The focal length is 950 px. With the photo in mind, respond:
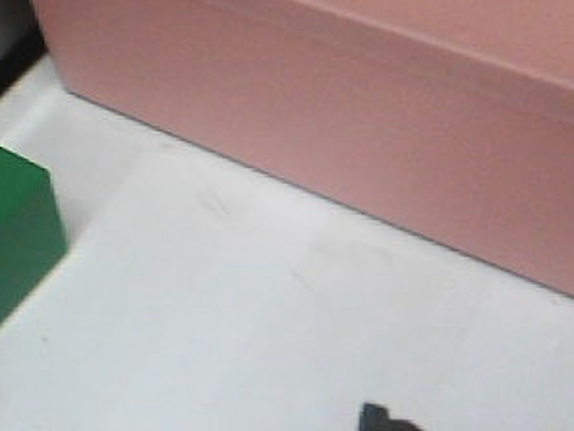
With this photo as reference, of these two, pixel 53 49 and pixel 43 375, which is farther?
pixel 53 49

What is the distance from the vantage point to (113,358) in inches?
13.21

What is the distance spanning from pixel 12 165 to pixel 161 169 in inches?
3.04

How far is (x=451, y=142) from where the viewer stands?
1.041ft

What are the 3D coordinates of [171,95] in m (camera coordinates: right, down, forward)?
(-0.046, -0.048, 0.379)

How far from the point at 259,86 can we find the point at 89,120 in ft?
0.327

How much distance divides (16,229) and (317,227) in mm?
117

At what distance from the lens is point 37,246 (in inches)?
13.48

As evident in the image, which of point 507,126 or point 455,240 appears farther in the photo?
point 455,240

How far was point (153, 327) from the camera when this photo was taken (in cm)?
34.4

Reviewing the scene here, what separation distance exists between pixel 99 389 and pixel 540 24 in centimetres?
25.6

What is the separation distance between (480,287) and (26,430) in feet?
0.558

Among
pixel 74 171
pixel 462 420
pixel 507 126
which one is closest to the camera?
pixel 507 126

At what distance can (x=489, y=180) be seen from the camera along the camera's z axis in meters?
0.323

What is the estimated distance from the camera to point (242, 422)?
0.321 metres

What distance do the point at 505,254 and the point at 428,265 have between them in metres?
0.027

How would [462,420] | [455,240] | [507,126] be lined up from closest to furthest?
[507,126] → [462,420] → [455,240]

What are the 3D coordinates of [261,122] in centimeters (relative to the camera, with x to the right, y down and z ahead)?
(-1.0, -3.5, 36.2)

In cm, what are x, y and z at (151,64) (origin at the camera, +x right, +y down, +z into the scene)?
(-5.3, -5.9, 36.9)

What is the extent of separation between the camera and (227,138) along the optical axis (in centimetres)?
38.2

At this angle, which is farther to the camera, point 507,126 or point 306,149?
point 306,149

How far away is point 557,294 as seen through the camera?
1.159 ft

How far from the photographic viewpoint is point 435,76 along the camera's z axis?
0.297 metres
